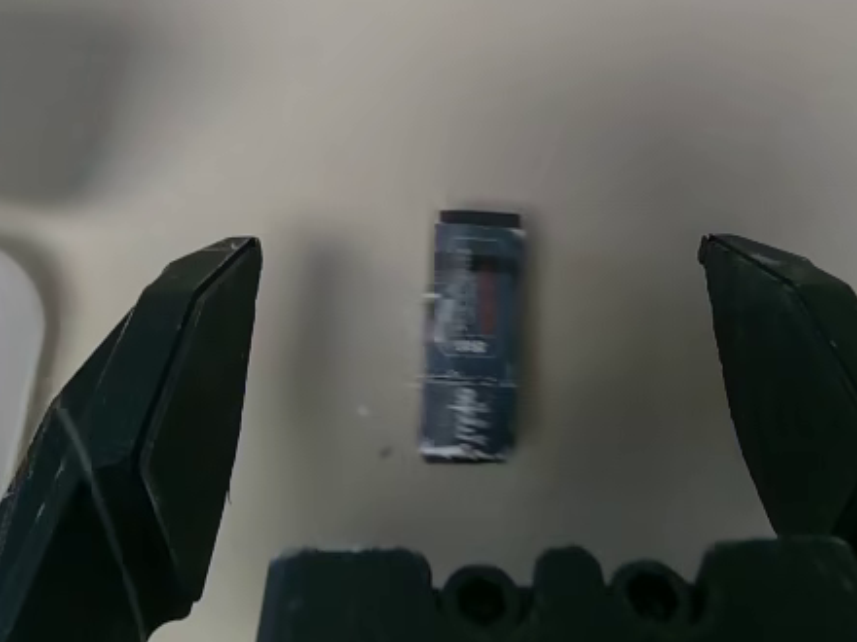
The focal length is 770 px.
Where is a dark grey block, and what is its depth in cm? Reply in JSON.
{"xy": [474, 335], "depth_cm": 12.7}
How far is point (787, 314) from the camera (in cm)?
9.6
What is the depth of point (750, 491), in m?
0.13
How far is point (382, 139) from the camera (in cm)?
14.5
